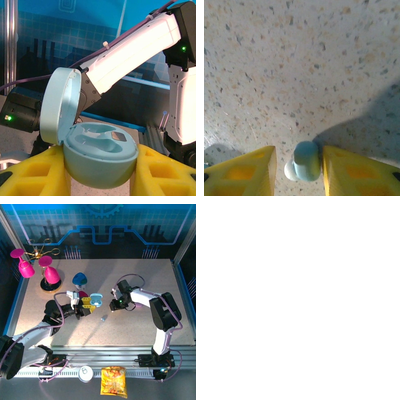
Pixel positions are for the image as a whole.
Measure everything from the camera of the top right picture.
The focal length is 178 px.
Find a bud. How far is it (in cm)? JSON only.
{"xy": [306, 160], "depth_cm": 9.1}
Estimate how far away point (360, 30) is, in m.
0.08
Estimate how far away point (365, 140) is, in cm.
8.9
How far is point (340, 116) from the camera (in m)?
0.09
